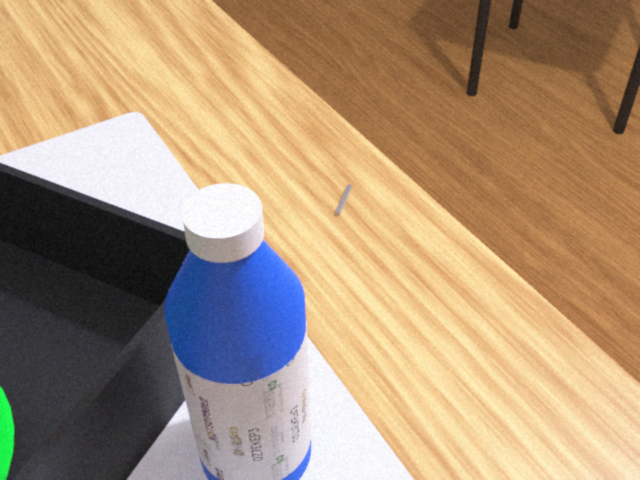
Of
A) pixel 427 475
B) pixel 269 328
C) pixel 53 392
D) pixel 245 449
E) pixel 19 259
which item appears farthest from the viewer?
pixel 19 259

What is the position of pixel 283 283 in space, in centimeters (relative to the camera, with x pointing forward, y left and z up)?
(31.1, 1.5, -1.8)

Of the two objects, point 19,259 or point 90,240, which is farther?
point 19,259

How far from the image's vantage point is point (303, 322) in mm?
325

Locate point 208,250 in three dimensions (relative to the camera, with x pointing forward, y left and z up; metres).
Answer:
(0.283, 0.041, -0.004)

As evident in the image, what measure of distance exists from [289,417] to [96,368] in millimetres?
150

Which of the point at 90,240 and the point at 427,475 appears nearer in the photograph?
the point at 427,475

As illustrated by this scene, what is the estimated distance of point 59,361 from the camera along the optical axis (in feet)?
1.477

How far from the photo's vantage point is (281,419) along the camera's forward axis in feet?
1.137

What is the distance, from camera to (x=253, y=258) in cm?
29.6

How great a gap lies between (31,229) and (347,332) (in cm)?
21.3

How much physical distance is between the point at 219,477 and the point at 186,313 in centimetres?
11.7

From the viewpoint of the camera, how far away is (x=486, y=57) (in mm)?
2150

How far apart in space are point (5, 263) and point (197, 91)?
228 millimetres

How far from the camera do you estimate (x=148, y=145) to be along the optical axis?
59.9 cm

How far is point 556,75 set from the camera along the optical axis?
81.94 inches

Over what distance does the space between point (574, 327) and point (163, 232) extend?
25.2 cm

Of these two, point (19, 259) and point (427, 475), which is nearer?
point (427, 475)

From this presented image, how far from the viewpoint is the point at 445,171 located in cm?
180.4

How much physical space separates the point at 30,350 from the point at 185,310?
0.196 meters

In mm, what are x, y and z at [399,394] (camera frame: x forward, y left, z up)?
(436, -45, -88)

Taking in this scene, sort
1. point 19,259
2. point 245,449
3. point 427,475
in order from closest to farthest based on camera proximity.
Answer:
point 245,449 < point 427,475 < point 19,259

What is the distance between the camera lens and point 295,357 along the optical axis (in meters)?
0.327
